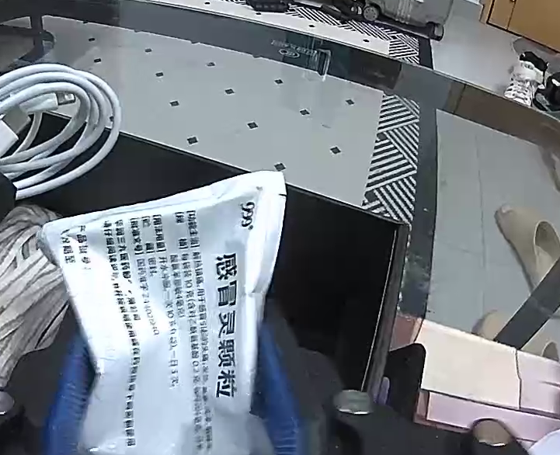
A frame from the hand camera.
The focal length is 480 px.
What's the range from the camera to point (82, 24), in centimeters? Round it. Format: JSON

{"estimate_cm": 45}

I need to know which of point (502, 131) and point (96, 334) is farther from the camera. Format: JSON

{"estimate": "point (502, 131)"}

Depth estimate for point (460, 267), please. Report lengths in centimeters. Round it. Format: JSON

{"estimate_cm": 26}

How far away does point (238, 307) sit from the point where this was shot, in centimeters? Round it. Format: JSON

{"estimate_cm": 11}

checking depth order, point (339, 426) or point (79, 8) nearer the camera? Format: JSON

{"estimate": "point (339, 426)"}

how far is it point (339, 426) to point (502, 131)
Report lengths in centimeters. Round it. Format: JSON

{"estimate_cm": 42}

